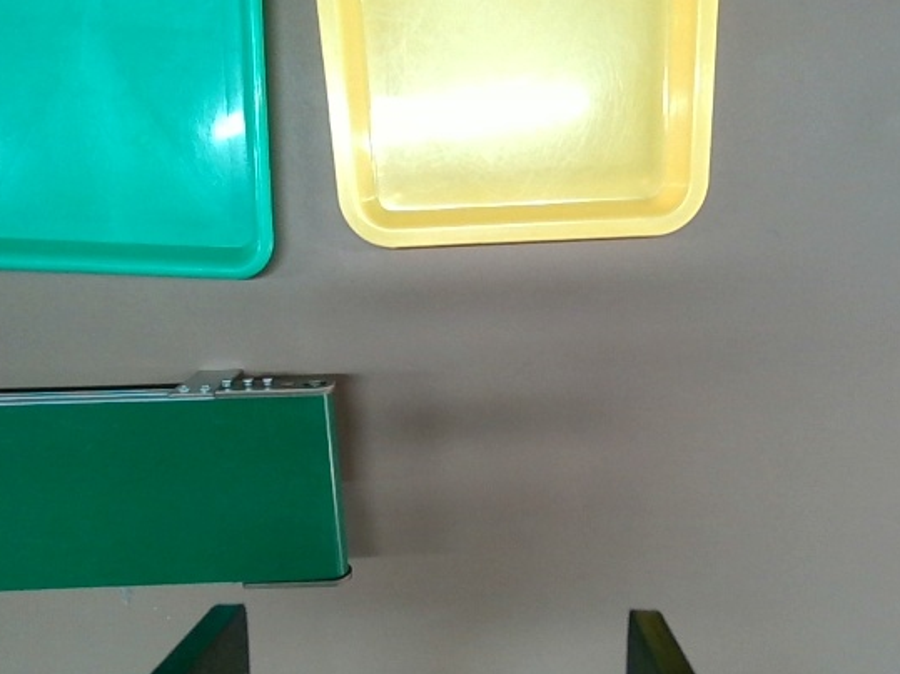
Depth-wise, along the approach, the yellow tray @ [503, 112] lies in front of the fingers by 0.331 m.
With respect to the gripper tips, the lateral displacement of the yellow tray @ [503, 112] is 0.026 m right.
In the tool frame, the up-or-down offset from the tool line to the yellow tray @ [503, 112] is 0.224 m up.
